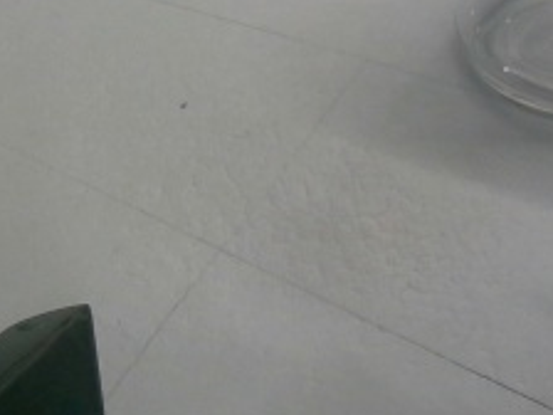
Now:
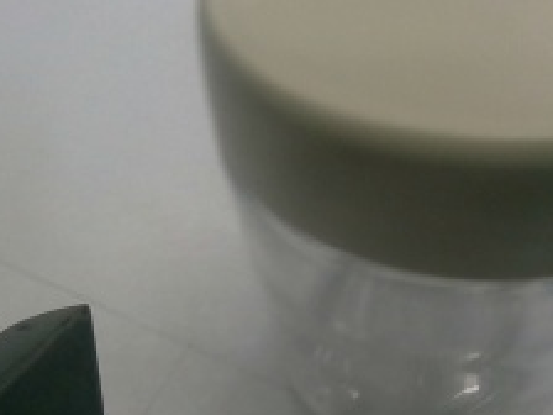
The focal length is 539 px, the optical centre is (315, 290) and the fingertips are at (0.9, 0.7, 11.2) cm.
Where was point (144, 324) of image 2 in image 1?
[319, 44]
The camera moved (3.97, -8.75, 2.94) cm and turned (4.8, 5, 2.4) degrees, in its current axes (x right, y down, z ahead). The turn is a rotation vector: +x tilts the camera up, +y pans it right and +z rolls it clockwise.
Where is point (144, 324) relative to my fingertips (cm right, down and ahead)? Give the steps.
In image 1: (319, 44)
Lens distortion: small
Corrected for the turn = (319, 44) rotated by (-4.8, -5, -2.4) degrees = (263, 97)
Disparity in y = 97 - 324 = -227 px
Pixels from centre = 97 - 290 = -193 px
Depth = (focal length × move down - pixels from centre × move ahead) / disparity = (539 × (-8.75) - (-193) × 2.94) / (-227) = (-4716.25 - (-567.42)) / (-227) = -4148.83 / (-227) = 18.3 cm
Right of the camera = (x - centre x) × depth / focal length = (144 - 315) × 18.3 / 539 = -5.8 cm
Down from the camera = (y - centre y) × depth / focal length = (324 - 290) × 18.3 / 539 = 1.2 cm
From the fingertips = (right, down, depth) - fingertips = (-5.8, 1.2, 18.3) - (0.9, 0.7, 11.2) = (-6.7, 0.5, 7.1) cm
If I closed now, would that point be between the fingertips? no
